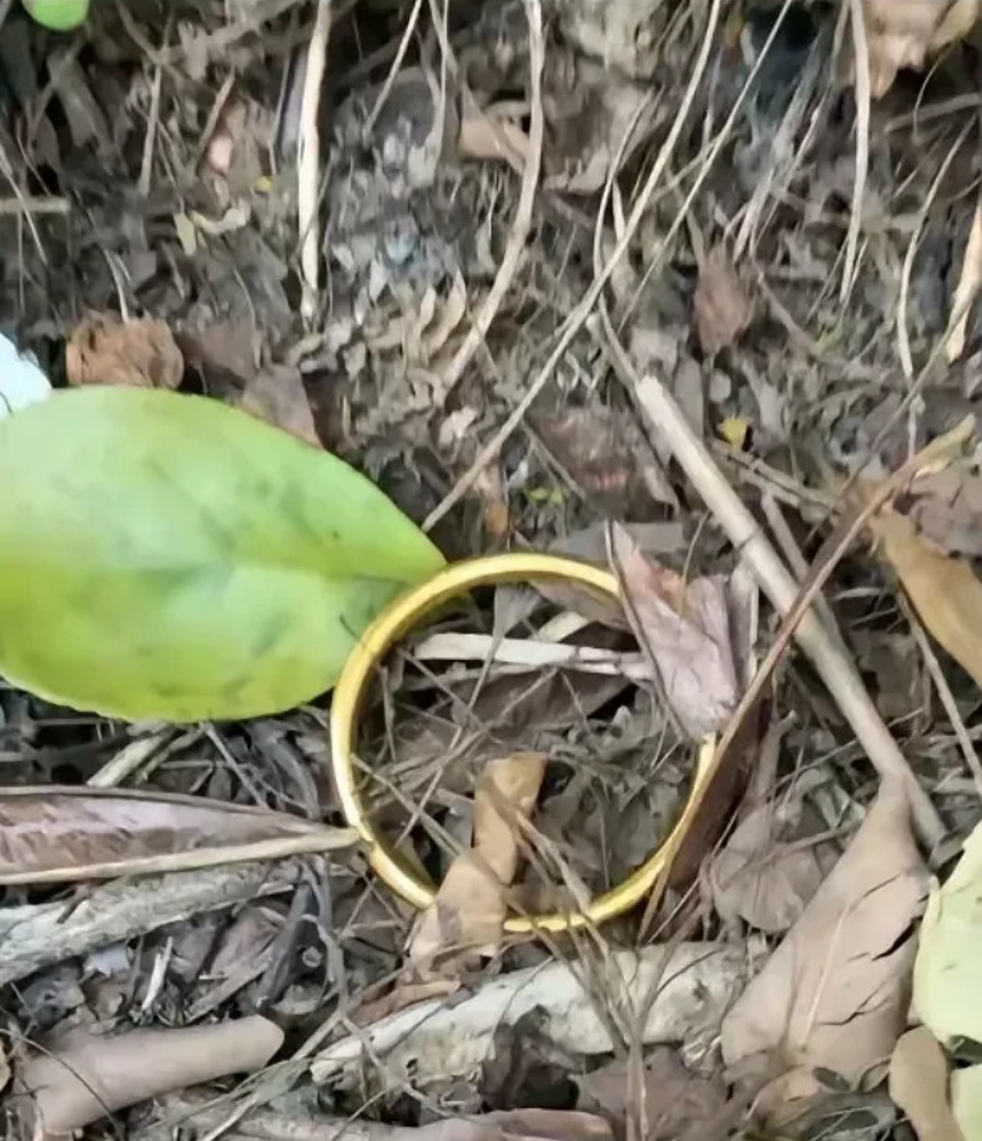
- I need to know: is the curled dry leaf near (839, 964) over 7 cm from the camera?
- Yep.
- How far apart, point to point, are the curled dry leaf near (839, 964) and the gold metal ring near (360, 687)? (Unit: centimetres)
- It comes to 3.1 cm.
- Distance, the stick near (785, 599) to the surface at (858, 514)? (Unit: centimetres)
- It comes to 0.6 cm.
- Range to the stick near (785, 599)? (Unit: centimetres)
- Approximately 14.1 cm.
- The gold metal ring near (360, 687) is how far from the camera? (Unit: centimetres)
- Close to 14.3 cm.
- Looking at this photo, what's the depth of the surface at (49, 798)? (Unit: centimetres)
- The surface at (49, 798) sits about 14.3 cm away.
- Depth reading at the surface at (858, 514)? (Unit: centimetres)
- Around 14.1 cm.
